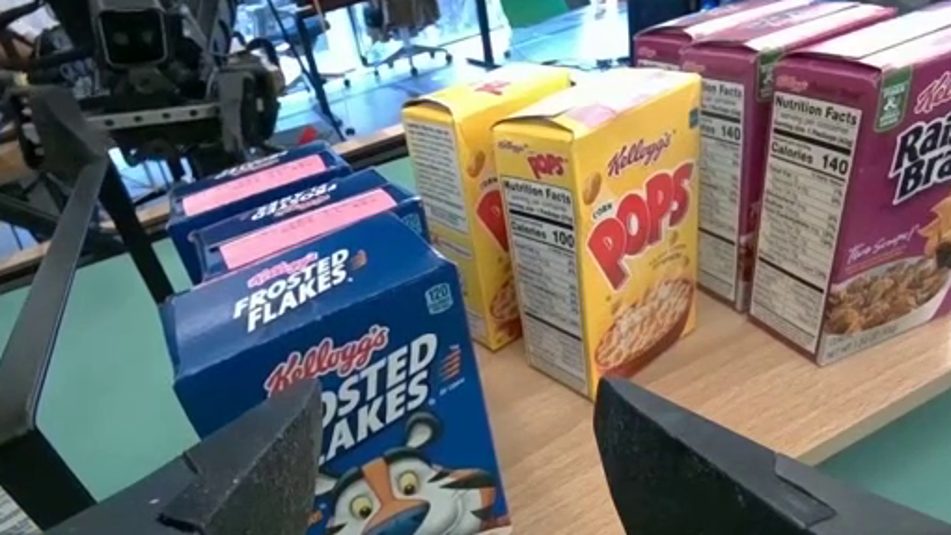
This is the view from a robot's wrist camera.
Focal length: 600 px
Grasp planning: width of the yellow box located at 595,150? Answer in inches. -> 3.1 inches.
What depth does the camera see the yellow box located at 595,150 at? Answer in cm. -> 20.6 centimetres.
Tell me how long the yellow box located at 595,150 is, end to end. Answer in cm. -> 12.3 centimetres.
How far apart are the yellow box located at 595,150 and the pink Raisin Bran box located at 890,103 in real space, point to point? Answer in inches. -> 3.7 inches.
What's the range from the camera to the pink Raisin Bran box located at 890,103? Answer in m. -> 0.194 metres.
